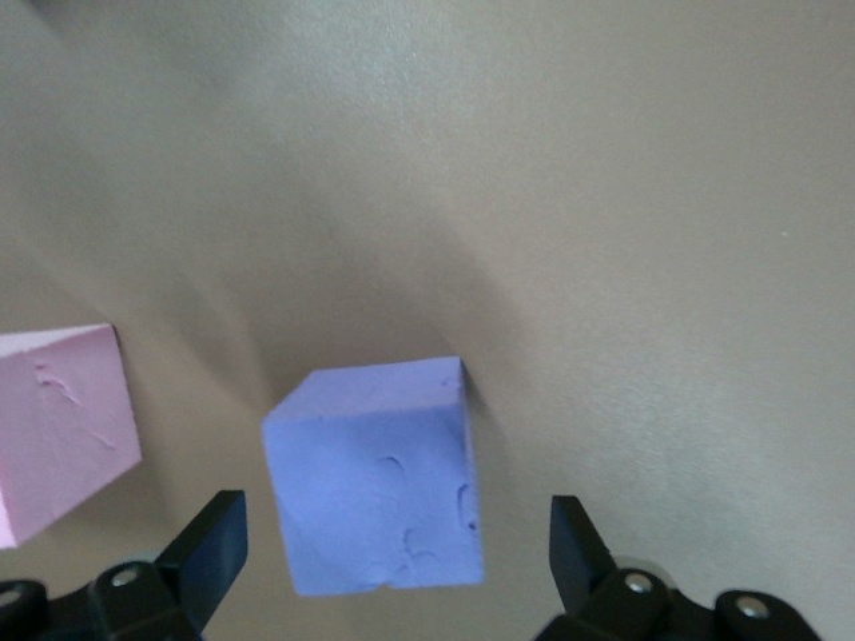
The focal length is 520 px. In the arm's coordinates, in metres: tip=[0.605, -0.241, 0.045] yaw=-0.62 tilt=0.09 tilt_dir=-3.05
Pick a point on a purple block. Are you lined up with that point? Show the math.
Purple block: at (374, 496)
Going straight down, the gripper lands at: (399, 521)
Error right in the picture: about -0.006 m
Error up in the picture: about 0.013 m
Picture right, in the arm's axes = (cos(yaw), sin(yaw)) = (cos(-0.62), sin(-0.62)) = (0.814, -0.581)
Picture up, in the arm's axes = (-sin(yaw), cos(yaw)) = (0.581, 0.814)
Move = error right * picture right + error up * picture up = -0.006 * (0.814, -0.581) + 0.013 * (0.581, 0.814) = (0.003, 0.014) m
New position = tip + move = (0.605, -0.241) + (0.003, 0.014) = (0.608, -0.227) m
Distance to move = sqrt(0.003^2 + 0.014^2) = 0.014 m
Lined up (within 0.02 m)? 0.014 < 0.02, so yes
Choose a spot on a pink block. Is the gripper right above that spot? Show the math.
Pink block: at (60, 428)
Going straight down, the gripper lands at: (399, 521)
Error right in the picture: about -0.123 m
Error up in the picture: about 0.025 m
Picture right, in the arm's axes = (cos(yaw), sin(yaw)) = (cos(-0.62), sin(-0.62)) = (0.814, -0.581)
Picture up, in the arm's axes = (-sin(yaw), cos(yaw)) = (0.581, 0.814)
Move = error right * picture right + error up * picture up = -0.123 * (0.814, -0.581) + 0.025 * (0.581, 0.814) = (-0.086, 0.092) m
New position = tip + move = (0.605, -0.241) + (-0.086, 0.092) = (0.519, -0.149) m
Distance to move = sqrt((-0.086)^2 + 0.092^2) = 0.126 m
Lined up (within 0.02 m)? 0.126 >= 0.02, so no
